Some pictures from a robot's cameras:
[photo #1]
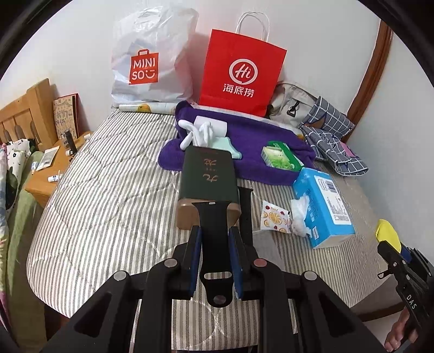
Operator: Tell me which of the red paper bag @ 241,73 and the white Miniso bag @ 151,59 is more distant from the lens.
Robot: The red paper bag.
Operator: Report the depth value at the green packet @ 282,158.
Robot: About 36.0 cm.
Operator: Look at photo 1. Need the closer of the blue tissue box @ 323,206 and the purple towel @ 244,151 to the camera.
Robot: The blue tissue box.
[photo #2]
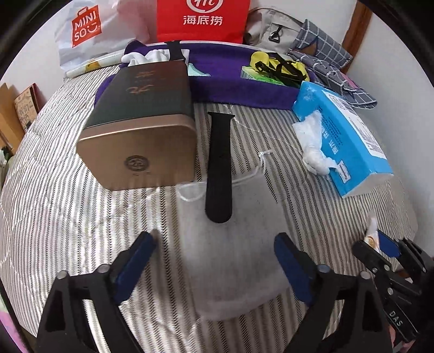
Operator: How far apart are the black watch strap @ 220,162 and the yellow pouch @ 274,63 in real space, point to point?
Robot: About 21.6 cm.
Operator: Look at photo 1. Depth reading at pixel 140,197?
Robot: About 25.8 cm.
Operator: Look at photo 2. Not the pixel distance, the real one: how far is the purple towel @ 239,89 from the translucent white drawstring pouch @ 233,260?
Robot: About 19.0 cm.
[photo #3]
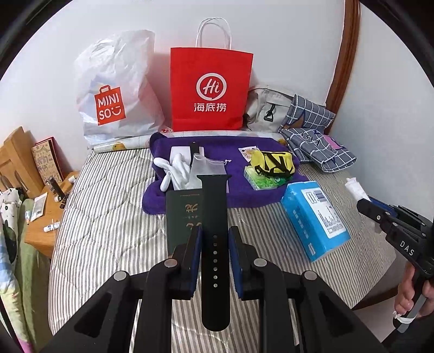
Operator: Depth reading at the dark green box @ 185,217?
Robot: About 23.3 cm.
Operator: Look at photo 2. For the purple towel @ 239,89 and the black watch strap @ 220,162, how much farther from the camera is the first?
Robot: About 2.8 cm.
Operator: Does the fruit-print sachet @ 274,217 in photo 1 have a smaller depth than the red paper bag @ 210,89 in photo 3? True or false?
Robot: True.
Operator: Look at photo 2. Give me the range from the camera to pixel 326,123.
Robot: About 15.4 cm.
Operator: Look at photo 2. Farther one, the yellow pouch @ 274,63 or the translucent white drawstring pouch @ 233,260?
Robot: The yellow pouch.
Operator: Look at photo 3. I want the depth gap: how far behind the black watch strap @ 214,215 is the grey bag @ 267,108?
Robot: About 36.0 cm.
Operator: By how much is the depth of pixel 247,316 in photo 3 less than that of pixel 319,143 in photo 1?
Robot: 22.4 cm.
